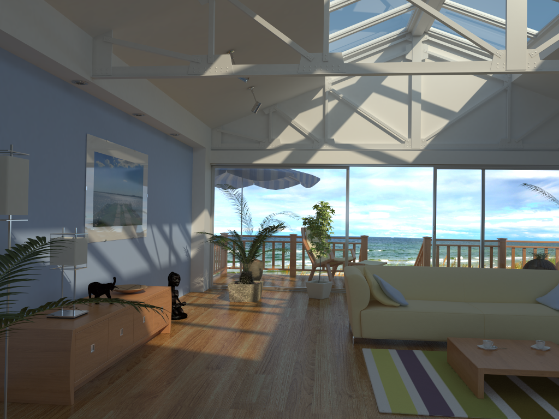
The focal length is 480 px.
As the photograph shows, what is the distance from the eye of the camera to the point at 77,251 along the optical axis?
3.28 metres

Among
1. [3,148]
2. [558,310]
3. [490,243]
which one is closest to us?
[3,148]

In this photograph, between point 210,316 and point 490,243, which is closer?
point 210,316

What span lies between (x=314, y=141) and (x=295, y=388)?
195 inches

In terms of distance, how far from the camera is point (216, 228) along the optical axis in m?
7.79

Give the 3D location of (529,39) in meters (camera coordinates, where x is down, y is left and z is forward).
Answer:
(-2.30, -3.37, 6.52)

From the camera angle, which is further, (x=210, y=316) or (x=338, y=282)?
(x=338, y=282)

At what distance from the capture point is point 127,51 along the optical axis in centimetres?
423

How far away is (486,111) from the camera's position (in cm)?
739

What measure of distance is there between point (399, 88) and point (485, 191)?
2055mm

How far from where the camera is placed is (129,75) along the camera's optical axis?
12.4 feet

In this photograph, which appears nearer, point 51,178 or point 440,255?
point 51,178

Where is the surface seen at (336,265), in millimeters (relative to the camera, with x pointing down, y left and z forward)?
(878, -886, 7593)

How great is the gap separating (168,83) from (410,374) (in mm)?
3791

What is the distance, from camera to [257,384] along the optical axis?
334cm

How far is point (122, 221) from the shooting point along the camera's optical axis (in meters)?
4.88

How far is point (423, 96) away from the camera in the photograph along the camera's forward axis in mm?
7483

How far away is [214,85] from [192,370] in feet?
11.5

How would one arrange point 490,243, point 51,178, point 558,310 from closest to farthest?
point 51,178 < point 558,310 < point 490,243

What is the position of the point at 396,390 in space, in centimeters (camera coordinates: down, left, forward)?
(121, -78, 324)

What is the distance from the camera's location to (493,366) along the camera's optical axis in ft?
10.3

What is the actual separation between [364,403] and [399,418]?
0.88 feet

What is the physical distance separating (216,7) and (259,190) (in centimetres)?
393
